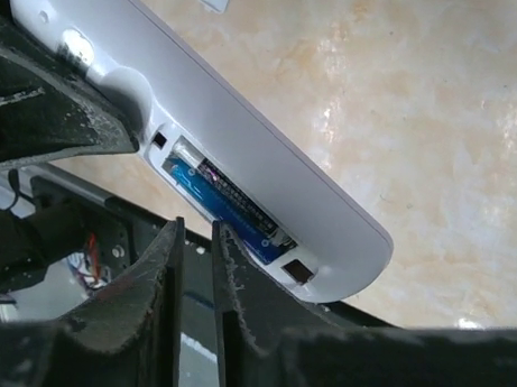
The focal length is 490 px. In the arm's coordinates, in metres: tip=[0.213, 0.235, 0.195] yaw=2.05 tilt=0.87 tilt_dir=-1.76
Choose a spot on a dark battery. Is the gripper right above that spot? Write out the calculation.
Dark battery: pixel (229, 187)
Spot straight below the gripper: (206, 222)
Error right in the image: about 0.010 m
Error up in the image: about 0.015 m
Image right, in the arm's axes = (cos(yaw), sin(yaw)) = (cos(2.05), sin(2.05)) = (-0.461, 0.887)
Image up, in the arm's axes = (-sin(yaw), cos(yaw)) = (-0.887, -0.461)
Move = error right * image right + error up * image up = 0.010 * (-0.461, 0.887) + 0.015 * (-0.887, -0.461) = (-0.018, 0.002) m
Target = tip + move = (0.213, 0.235) + (-0.018, 0.002) = (0.195, 0.237) m
Distance to move = sqrt((-0.018)^2 + 0.002^2) = 0.018 m
Lined up (within 0.02 m)? 0.018 < 0.02, so yes
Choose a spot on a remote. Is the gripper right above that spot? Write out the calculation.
Remote: pixel (240, 129)
Spot straight below the gripper: (206, 222)
Error right in the image: about 0.011 m
Error up in the image: about 0.032 m
Image right, in the arm's axes = (cos(yaw), sin(yaw)) = (cos(2.05), sin(2.05)) = (-0.461, 0.887)
Image up, in the arm's axes = (-sin(yaw), cos(yaw)) = (-0.887, -0.461)
Move = error right * image right + error up * image up = 0.011 * (-0.461, 0.887) + 0.032 * (-0.887, -0.461) = (-0.033, -0.005) m
Target = tip + move = (0.213, 0.235) + (-0.033, -0.005) = (0.180, 0.230) m
Distance to move = sqrt((-0.033)^2 + (-0.005)^2) = 0.033 m
Lined up (within 0.02 m)? 0.033 >= 0.02, so no
